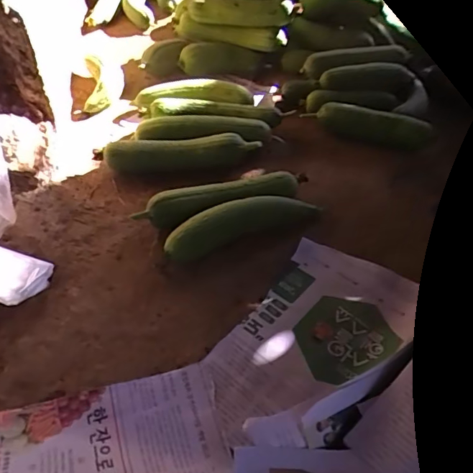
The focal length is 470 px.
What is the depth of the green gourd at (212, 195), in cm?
65.5
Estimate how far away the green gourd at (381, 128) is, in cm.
79.4
